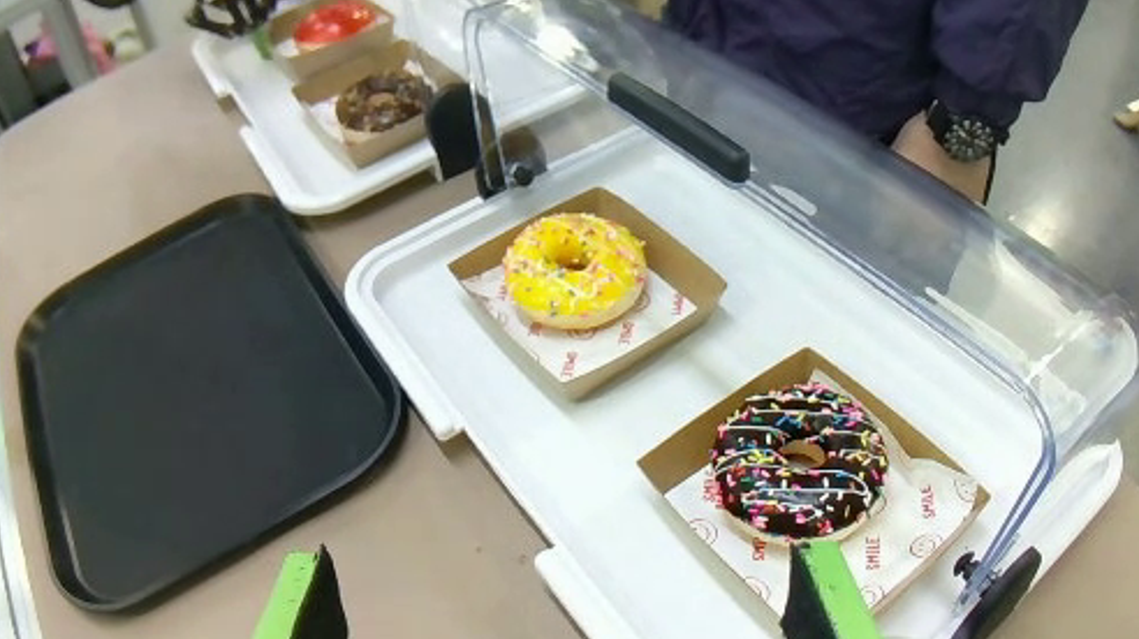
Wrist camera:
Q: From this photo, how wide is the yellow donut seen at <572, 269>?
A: 3.4 in.
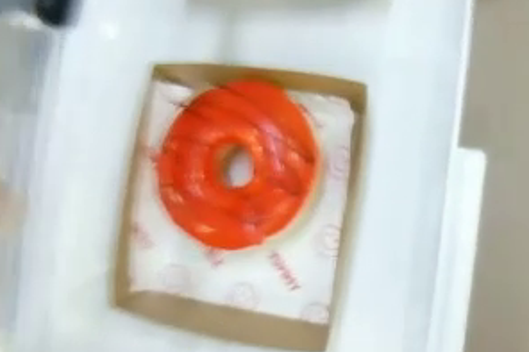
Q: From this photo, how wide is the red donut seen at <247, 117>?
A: 3.6 in.
